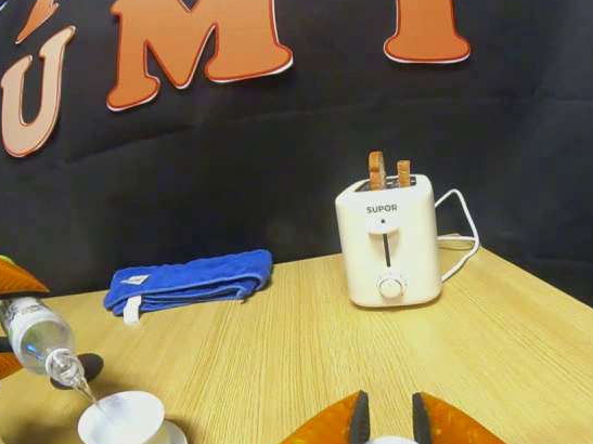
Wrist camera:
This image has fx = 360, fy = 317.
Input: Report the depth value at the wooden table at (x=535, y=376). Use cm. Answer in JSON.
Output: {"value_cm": 22.0}
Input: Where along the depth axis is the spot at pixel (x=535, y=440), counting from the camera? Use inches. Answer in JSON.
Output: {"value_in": 6.0}
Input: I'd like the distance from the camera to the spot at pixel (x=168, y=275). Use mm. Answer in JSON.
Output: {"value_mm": 707}
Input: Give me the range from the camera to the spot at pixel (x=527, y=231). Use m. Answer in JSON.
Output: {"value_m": 0.630}
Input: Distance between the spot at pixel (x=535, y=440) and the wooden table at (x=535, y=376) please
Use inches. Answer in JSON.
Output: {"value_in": 3.3}
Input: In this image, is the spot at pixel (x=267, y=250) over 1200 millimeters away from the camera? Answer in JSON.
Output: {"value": false}
